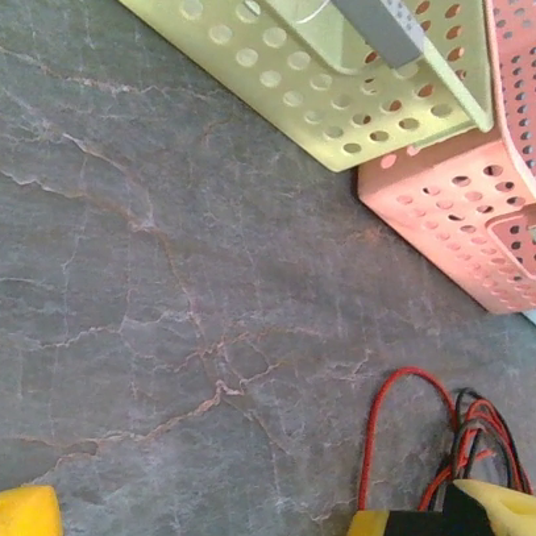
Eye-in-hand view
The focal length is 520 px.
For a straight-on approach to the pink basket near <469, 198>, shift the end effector 11.4 centimeters right and 1.1 centimeters up.
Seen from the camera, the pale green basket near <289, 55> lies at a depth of 20.7 centimeters.
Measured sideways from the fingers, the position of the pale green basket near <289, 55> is 1.5 centimeters right.
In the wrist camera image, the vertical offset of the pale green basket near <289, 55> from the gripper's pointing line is 7.6 centimeters up.
